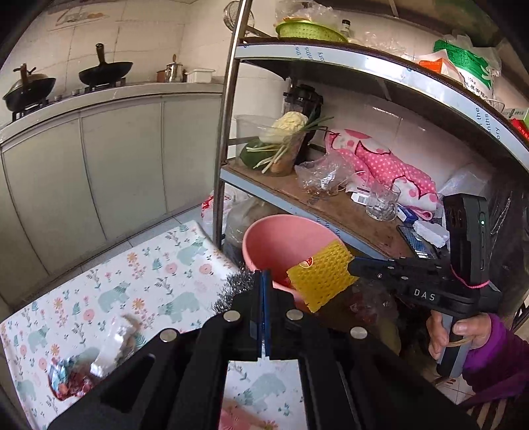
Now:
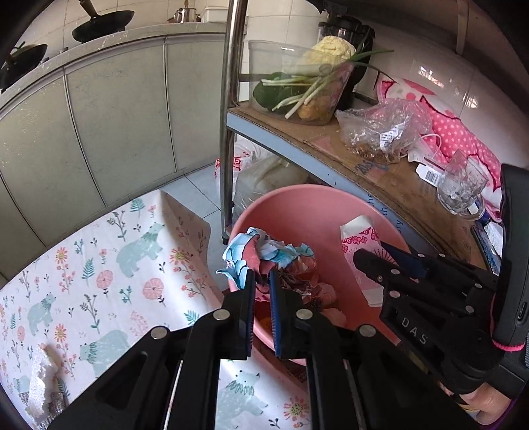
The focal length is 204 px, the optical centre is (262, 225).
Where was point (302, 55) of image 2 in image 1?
[272, 126]
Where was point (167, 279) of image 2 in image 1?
[213, 263]
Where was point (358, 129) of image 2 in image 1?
[307, 178]
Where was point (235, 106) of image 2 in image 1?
[226, 163]
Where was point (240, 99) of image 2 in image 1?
[228, 157]
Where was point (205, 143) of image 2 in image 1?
[190, 187]
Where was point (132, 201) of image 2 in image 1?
[179, 225]
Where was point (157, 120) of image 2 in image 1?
[153, 167]
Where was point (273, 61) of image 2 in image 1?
[253, 130]
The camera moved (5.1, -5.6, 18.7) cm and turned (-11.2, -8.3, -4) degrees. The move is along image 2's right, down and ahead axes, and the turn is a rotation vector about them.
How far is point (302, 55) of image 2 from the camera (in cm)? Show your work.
In image 1: (272, 126)
Lens distortion: too large to triangulate
Depth ≈ 24.9 cm
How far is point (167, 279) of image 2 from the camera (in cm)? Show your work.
In image 1: (213, 263)
Lens distortion: too large to triangulate
Depth ≈ 16.6 cm
